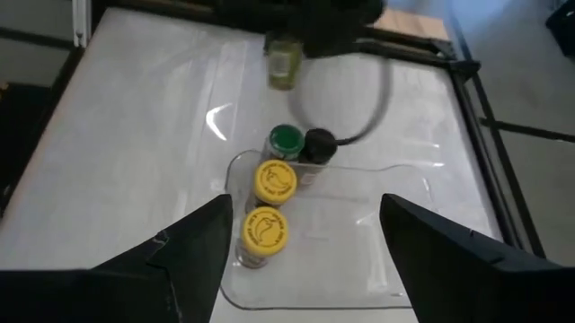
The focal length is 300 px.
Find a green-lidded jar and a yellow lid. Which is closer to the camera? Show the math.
Green-lidded jar: pixel (284, 140), depth ≈ 36.0 cm
Yellow lid: pixel (264, 230), depth ≈ 29.8 cm
Depths: 29.8 < 36.0
Answer: yellow lid
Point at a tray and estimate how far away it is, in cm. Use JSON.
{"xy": [332, 272], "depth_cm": 40.5}
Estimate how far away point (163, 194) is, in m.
0.407
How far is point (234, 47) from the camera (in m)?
0.566
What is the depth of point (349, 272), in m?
0.409
